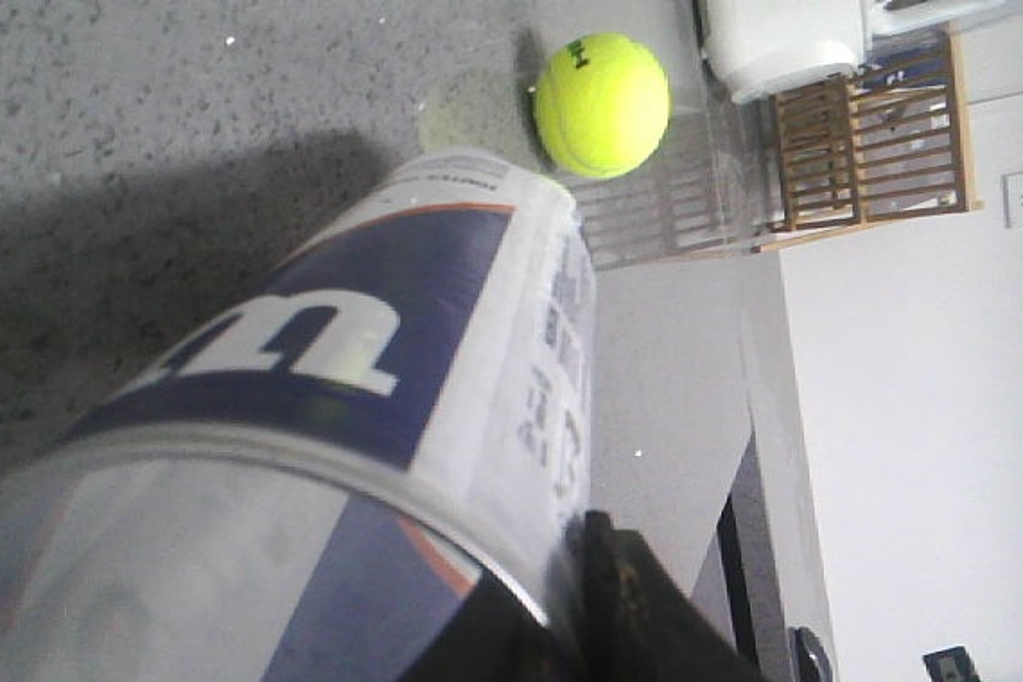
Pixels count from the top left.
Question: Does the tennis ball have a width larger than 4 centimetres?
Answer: Yes

